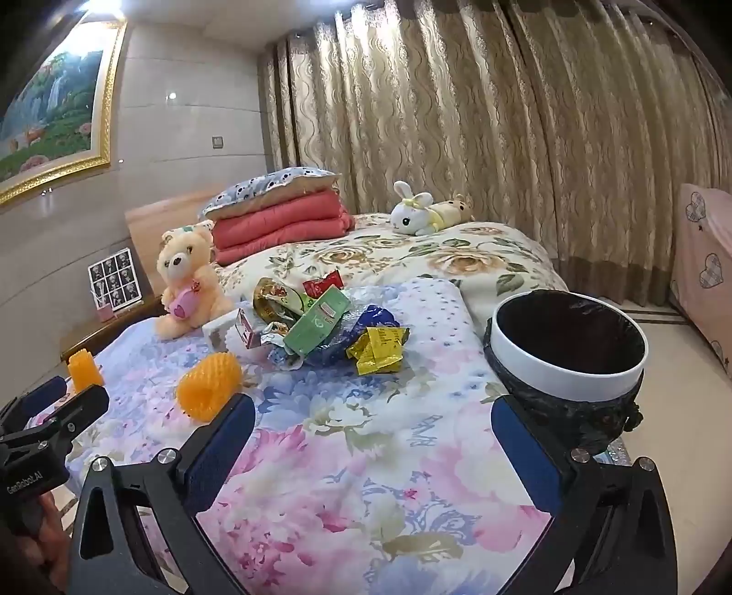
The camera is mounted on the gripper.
Question: Please report the distance between the lens and pixel (344, 363).
(1) 21.8 centimeters
(2) 32.9 centimeters
(3) 9.6 centimeters
(4) 14.5 centimeters
Answer: (2)

Question: What's the z-distance of pixel (494, 515) from the camera?
(1) 3.6 centimeters
(2) 25.8 centimeters
(3) 6.9 centimeters
(4) 13.4 centimeters
Answer: (4)

Question: which one is more distant pixel (404, 523) or pixel (207, 136)
(1) pixel (404, 523)
(2) pixel (207, 136)
Answer: (2)

Question: How far is pixel (605, 276) from me, looking through this camera?
(1) 128.6 centimeters
(2) 202.9 centimeters
Answer: (1)

Question: Could you check if pixel (516, 181) is closer to the camera than 200 centimeters?
(1) Yes
(2) No
Answer: (1)

Question: How far is pixel (207, 136) to pixel (605, 276)?
(1) 266.8 centimeters
(2) 123.5 centimeters
(3) 392.1 centimeters
(4) 181.5 centimeters
Answer: (1)

Question: How long would a straight line from pixel (344, 363) to pixel (494, 515) be?
(1) 16.0 centimeters
(2) 23.5 centimeters
Answer: (2)

Question: Could you check if pixel (562, 153) is closer to the camera than 58 centimeters?
(1) No
(2) Yes
Answer: (1)

